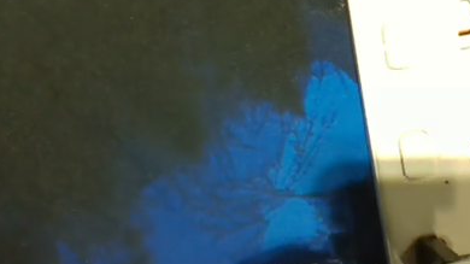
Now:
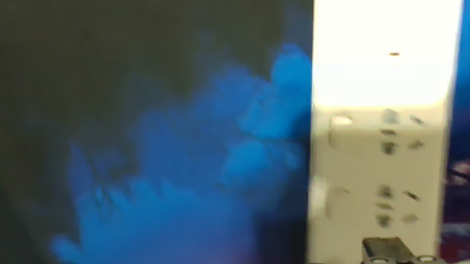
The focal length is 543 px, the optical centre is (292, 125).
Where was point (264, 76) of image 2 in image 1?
[294, 103]
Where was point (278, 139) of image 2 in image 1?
[328, 185]
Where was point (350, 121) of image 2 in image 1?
[428, 138]
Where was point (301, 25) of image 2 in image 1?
[333, 25]
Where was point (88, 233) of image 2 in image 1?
out of view
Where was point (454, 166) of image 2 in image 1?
out of view
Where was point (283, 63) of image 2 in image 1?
[317, 80]
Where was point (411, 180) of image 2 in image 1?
out of view
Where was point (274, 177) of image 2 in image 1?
[331, 239]
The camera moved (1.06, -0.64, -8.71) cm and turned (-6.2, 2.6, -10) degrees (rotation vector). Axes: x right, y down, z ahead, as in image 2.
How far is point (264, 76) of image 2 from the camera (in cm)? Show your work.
In image 1: (294, 103)
Lens distortion: small
Without the rotation = (294, 103) rotated by (6.2, -2.6, 10) degrees = (278, 42)
Shift in y = 42 - 76 = -34 px
Pixels from centre = 42 - 125 = -83 px
Depth = (focal length × move down - pixels from centre × move ahead) / shift = (543 × (-0.64) - (-83) × (-8.71)) / (-34) = (-347.52 - 722.93) / (-34) = -1070.45 / (-34) = 31.5 cm
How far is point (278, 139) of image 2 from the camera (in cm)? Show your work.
In image 1: (328, 185)
Lens distortion: small
Without the rotation = (328, 185) rotated by (6.2, -2.6, 10) degrees = (297, 129)
Shift in x = 297 - 278 = 19 px
Pixels from centre = 297 - 292 = 5 px
Depth = (focal length × move right - pixels from centre × move ahead) / shift = (543 × 1.06 - 5 × (-8.71)) / 19 = (575.58 - (-43.55)) / 19 = 619.13 / 19 = 32.6 cm
